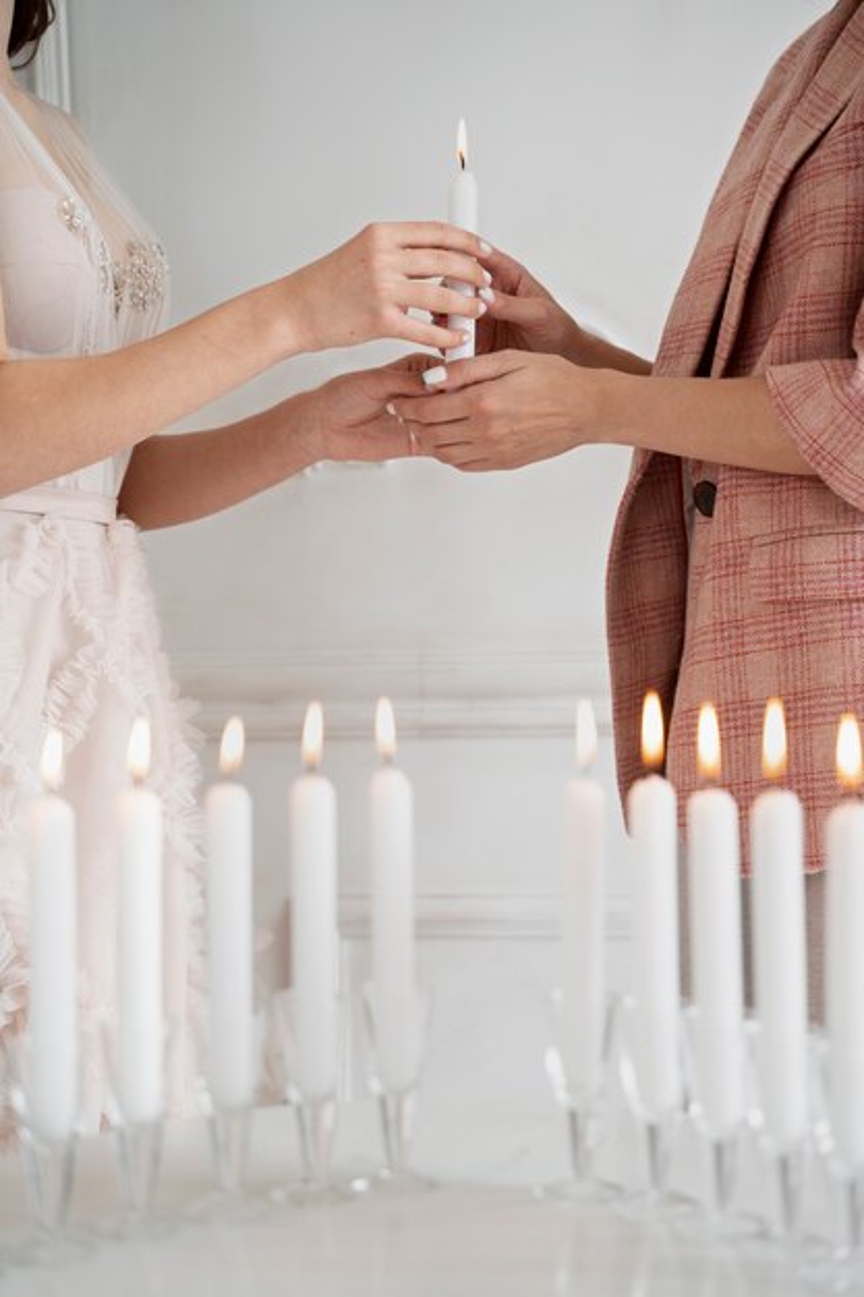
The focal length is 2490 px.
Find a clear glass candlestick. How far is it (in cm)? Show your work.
Location: (720, 1142)
Endpoints: (695, 1007), (724, 1240)
Size in the image = sqrt((724 - 695)**2 + (1240 - 1007)**2) = 235 px
Real size ~ 11.4 cm
Depth = focal length * real size / size in the image = 2490 * 11.4 / 235 = 120.8 cm
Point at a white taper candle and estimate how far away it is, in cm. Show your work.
Location: (52, 958)
Endpoints: (52, 730), (52, 1136)
Size in the image = 1136 - 730 = 406 px
Real size ~ 19.7 cm
Depth = focal length * real size / size in the image = 2490 * 19.7 / 406 = 120.8 cm
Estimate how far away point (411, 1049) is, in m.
1.24
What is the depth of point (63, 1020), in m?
1.21
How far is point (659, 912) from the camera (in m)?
1.22
